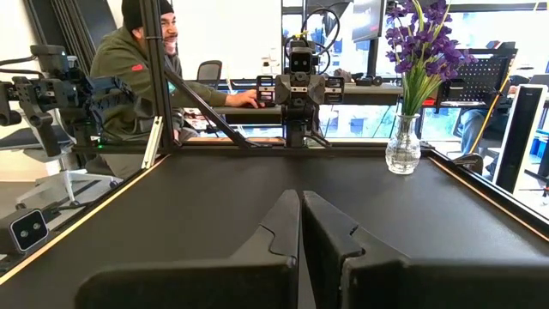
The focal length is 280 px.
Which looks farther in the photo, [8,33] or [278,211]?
[8,33]

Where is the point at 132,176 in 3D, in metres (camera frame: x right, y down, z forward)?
(-0.333, 0.048, 0.627)

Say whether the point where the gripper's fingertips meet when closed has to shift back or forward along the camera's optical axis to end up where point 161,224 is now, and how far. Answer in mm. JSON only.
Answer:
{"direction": "forward", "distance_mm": 331}

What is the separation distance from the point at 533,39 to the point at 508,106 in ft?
6.318

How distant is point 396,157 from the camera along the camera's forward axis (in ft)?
2.065

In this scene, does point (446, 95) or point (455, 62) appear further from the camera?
point (446, 95)

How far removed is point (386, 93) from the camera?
1.068m

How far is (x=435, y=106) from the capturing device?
7.147 ft

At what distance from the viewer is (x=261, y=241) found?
0.067 m

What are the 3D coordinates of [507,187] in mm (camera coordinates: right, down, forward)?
(1767, 250, 2146)

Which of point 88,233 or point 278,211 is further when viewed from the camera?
point 88,233

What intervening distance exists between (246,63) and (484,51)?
2222 mm

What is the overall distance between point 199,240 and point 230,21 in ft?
10.200

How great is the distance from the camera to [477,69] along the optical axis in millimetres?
2047

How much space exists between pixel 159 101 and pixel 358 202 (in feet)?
1.843

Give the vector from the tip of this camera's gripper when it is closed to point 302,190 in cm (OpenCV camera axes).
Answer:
(3.4, 5.2, 44.3)

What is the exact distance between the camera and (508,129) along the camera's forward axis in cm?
205.1

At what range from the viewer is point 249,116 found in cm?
110.4

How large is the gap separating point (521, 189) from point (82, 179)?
12.649 ft

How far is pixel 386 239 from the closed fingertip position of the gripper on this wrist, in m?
0.336

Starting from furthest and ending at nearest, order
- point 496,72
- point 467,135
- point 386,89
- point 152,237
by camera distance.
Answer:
point 467,135 → point 496,72 → point 386,89 → point 152,237

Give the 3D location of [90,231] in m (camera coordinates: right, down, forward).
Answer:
(-0.289, 0.116, 0.421)

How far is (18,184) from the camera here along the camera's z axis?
8.424ft

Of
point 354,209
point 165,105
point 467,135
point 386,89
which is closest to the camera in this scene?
point 354,209

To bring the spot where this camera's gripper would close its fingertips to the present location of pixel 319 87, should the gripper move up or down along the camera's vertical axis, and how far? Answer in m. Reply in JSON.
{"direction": "up", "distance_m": 0.152}

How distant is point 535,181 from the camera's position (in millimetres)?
2530

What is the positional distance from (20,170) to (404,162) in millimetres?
3366
